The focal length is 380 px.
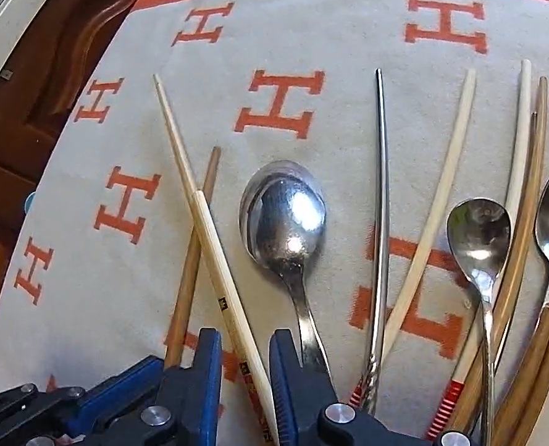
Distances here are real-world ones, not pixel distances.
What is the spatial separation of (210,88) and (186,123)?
0.026 m

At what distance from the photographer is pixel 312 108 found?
7.18 inches

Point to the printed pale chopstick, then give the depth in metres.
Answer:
[218,271], 0.163 metres

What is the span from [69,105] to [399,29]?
387 mm

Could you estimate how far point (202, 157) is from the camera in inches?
7.89

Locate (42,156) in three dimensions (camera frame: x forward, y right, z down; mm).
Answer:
(381, -269, -83)

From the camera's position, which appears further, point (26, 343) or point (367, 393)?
point (26, 343)

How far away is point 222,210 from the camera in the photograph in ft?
0.603

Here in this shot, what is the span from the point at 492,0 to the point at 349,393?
21.6cm

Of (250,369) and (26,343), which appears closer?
(250,369)

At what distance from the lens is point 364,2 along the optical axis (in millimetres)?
194

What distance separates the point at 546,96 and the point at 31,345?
1.109 feet

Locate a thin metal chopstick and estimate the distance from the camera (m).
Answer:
[380, 197], 0.153 m

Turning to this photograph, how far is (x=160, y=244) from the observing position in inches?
7.60

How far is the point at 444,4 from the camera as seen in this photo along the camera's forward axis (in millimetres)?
172

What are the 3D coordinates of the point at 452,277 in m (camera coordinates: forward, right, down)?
(0.132, 0.068, 0.019)

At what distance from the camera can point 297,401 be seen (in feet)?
0.274

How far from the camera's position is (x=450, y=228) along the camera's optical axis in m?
0.132

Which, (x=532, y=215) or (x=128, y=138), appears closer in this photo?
(x=532, y=215)
